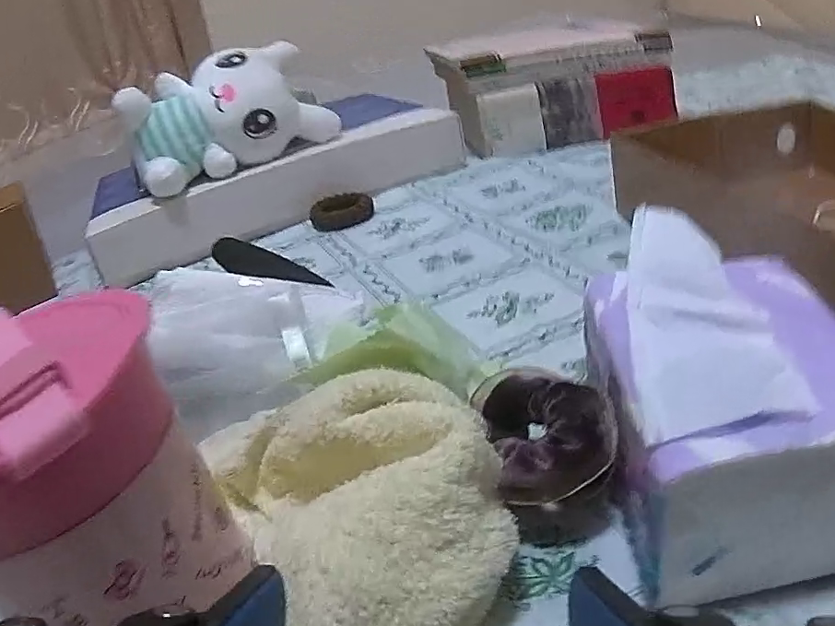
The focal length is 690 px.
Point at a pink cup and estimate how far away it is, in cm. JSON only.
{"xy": [45, 454], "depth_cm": 12.9}
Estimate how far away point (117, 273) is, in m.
0.543
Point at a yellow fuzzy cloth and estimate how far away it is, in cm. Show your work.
Location: (363, 488)
Opposite edges: (259, 560), (507, 511)
Apparent span = √((507 - 259)² + (560 - 511)²) = 253 px
Actual span ≈ 8.3 cm
Distance from the camera = focal length × actual span / apparent span = 690 × 8.3 / 253 = 22.6 cm
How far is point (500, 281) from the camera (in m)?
0.432
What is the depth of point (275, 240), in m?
0.565
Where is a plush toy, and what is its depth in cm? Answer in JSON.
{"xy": [241, 113], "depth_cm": 53.7}
